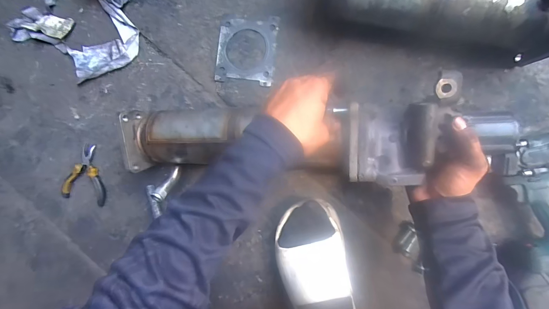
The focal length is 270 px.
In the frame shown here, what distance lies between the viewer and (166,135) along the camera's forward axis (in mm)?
398

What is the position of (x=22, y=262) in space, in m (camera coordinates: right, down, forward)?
(-0.507, 0.216, 0.540)

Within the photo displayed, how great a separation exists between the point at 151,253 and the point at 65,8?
519 millimetres

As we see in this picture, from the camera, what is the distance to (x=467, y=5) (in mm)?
338

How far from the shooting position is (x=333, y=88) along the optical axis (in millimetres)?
448

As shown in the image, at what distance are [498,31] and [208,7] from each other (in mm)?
438

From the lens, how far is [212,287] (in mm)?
503

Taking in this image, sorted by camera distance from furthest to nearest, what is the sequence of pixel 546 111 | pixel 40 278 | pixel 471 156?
pixel 40 278
pixel 546 111
pixel 471 156

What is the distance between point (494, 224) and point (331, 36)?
41.1cm

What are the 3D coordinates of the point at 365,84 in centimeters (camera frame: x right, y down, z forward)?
(15.1, -11.6, 44.7)

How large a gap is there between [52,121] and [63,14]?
7.73 inches

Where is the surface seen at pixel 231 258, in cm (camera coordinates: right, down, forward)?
(-7.9, 19.2, 49.6)

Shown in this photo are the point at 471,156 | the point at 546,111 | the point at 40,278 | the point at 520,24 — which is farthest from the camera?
the point at 40,278

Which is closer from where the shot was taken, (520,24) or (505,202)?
(520,24)

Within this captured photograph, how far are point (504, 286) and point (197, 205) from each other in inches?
12.63

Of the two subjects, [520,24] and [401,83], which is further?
[401,83]

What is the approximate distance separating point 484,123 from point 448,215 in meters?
0.117

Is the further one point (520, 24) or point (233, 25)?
point (233, 25)

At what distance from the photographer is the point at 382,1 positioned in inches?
13.95

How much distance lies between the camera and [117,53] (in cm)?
47.9

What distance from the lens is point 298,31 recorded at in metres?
0.448

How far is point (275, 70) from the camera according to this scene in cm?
45.8

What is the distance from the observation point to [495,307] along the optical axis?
26.8cm
